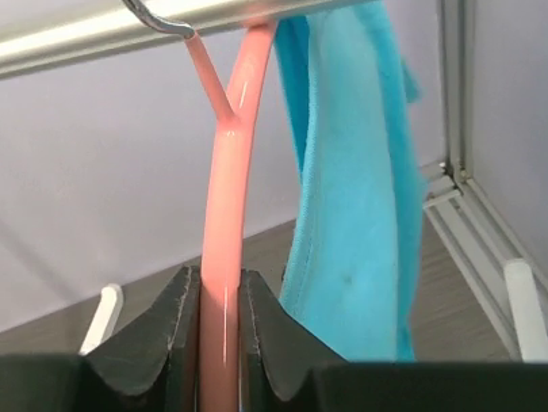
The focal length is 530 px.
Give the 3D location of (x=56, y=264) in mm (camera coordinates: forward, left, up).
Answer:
(762, 324, -88)

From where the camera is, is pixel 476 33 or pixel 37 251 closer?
pixel 476 33

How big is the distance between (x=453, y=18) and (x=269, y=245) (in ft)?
1.271

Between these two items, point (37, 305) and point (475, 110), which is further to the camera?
point (37, 305)

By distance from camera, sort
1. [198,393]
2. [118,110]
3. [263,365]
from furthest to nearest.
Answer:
[118,110] → [198,393] → [263,365]

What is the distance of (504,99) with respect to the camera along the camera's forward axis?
62.2 centimetres

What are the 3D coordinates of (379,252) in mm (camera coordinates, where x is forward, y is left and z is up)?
(205, -40, -18)

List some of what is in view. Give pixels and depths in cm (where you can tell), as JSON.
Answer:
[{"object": "salmon-pink hanger", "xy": [227, 231]}, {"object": "shirt", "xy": [356, 203], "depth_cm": 20.5}]

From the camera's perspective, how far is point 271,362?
0.081 metres

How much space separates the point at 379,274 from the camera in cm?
20.2

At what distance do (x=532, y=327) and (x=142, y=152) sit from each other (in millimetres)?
497

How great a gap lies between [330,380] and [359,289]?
6.44 inches

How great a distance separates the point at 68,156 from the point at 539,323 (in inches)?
22.78

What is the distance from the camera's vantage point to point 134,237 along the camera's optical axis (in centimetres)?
76.3

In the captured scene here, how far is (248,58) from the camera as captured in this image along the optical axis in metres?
0.164

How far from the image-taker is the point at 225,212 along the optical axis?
0.133m

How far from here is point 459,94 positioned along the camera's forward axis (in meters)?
0.708

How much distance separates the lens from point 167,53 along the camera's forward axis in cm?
57.6
